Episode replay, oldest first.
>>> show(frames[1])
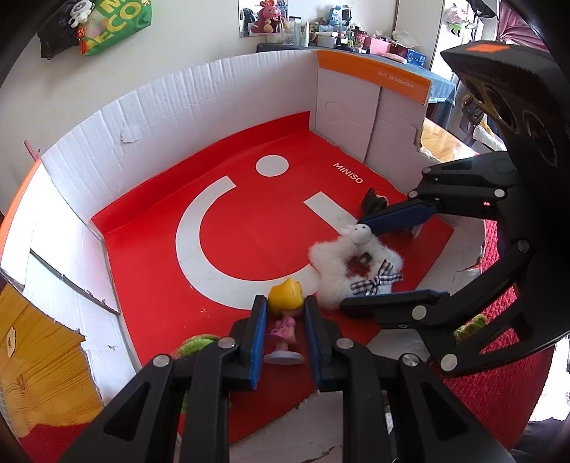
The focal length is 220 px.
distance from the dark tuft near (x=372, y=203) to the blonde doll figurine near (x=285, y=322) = 11 cm
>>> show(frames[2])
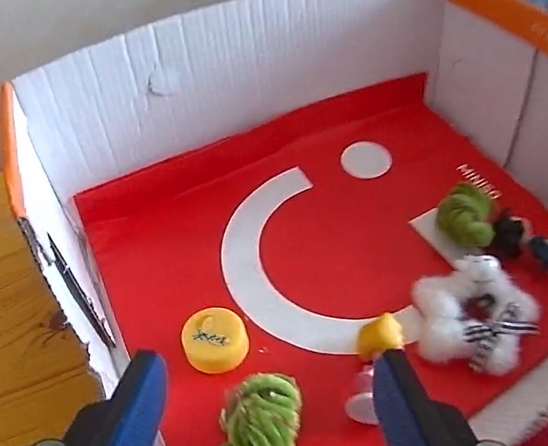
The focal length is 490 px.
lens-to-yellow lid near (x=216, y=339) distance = 21 cm
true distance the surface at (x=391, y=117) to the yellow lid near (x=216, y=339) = 21 cm
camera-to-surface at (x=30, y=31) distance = 109 cm
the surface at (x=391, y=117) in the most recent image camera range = 33 cm
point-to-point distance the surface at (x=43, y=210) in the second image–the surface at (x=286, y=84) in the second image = 17 cm
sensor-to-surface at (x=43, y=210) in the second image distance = 17 cm
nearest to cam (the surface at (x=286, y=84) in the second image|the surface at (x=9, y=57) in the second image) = The surface at (x=286, y=84) in the second image
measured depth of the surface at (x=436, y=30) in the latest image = 30 cm
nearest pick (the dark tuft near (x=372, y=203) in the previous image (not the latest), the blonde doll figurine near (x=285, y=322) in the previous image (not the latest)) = The blonde doll figurine
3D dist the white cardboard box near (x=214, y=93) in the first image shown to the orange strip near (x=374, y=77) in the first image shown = 14 cm
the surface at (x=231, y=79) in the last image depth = 27 cm
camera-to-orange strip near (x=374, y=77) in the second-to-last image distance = 14 cm
